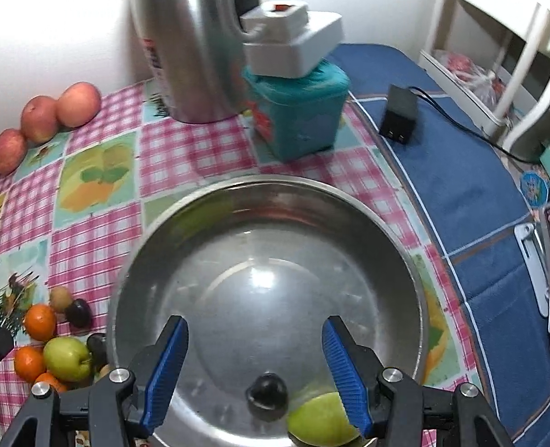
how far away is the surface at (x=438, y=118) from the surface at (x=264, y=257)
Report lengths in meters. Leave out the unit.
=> 0.316
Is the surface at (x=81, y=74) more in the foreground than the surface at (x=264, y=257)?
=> no
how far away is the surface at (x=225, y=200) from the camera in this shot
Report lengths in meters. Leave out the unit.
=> 0.229
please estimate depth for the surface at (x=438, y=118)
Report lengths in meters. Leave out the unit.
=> 0.326
